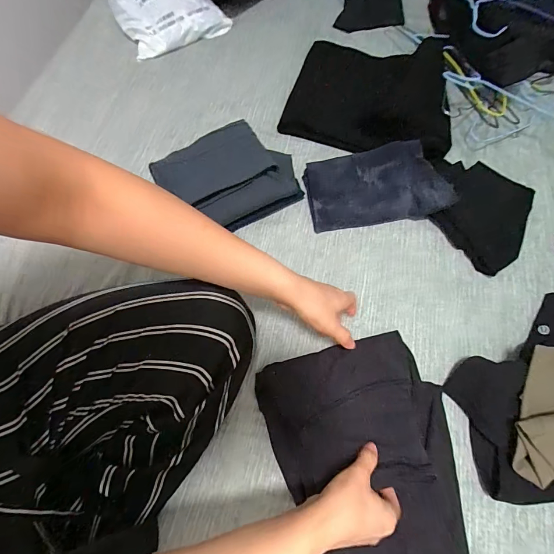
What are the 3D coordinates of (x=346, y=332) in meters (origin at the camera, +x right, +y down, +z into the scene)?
(0.087, 0.069, 0.423)

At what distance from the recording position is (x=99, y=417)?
378 mm

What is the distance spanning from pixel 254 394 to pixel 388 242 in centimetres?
31.7

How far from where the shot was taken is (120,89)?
0.709 m

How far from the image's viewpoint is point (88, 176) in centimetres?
27.1

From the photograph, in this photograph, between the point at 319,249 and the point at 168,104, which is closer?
the point at 319,249

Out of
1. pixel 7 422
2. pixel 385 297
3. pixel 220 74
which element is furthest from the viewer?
pixel 220 74

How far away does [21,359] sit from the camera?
0.374 metres

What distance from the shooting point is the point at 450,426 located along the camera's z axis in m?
0.445

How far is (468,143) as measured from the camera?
63.4 centimetres

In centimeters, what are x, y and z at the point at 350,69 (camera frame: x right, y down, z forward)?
(15.0, -41.9, 68.6)

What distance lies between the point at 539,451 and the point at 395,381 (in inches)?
6.80

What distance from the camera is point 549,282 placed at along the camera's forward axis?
528 mm

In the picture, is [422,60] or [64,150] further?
[422,60]

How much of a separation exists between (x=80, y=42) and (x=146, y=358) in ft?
2.523

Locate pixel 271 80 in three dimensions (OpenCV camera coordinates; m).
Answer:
(-0.010, -0.410, 0.710)

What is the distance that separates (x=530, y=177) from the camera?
2.005 ft

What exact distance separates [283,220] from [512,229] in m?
0.371

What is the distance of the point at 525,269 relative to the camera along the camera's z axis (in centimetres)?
53.5

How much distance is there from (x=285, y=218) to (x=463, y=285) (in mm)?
302

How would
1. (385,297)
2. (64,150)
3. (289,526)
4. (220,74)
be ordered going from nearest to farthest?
(64,150), (289,526), (385,297), (220,74)

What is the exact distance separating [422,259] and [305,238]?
190mm

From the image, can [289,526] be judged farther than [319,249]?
No
